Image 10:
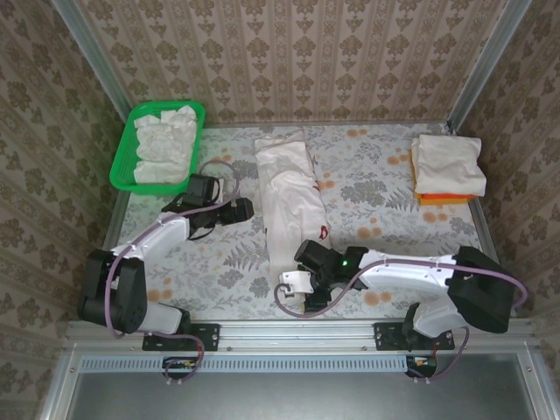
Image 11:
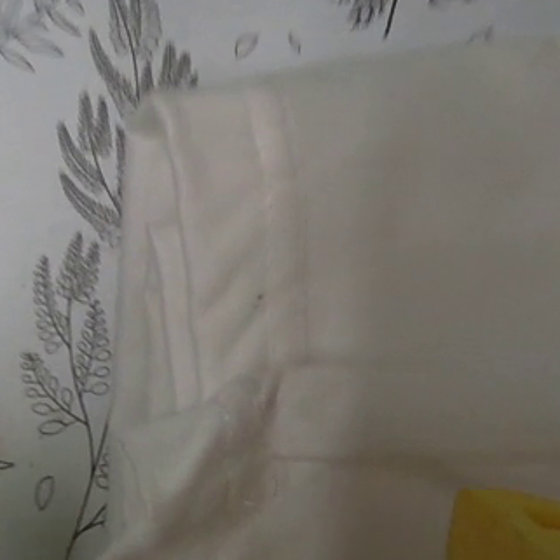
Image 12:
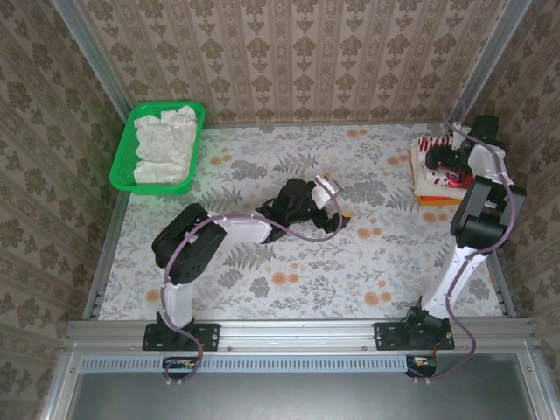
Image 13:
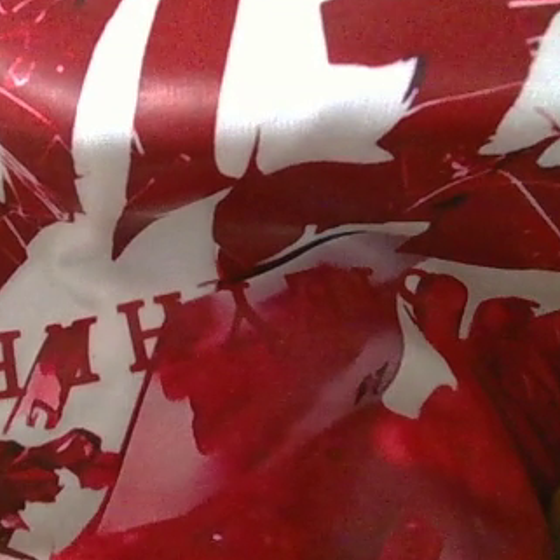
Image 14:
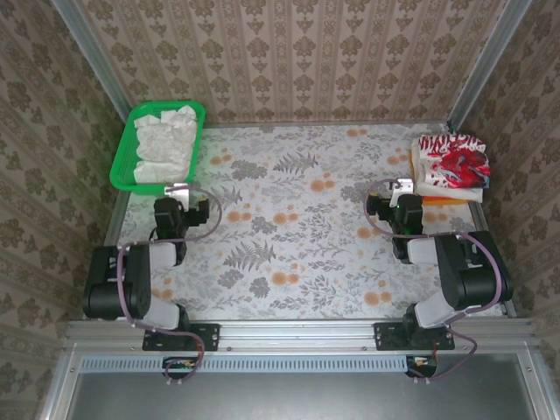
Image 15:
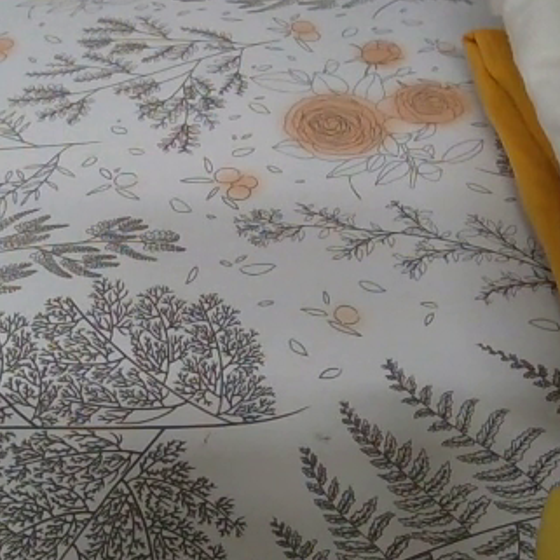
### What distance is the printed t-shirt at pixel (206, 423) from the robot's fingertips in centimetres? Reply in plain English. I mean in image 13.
I'd put it at 1.9 cm.

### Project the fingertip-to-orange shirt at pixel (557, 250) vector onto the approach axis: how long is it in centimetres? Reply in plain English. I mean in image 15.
Estimated 11.6 cm.

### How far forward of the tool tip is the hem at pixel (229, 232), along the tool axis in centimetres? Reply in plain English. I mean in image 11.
Approx. 5.2 cm.

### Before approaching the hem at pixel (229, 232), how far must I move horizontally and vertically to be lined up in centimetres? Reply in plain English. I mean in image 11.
Adjust 0.6 cm to the right and 2.2 cm up.

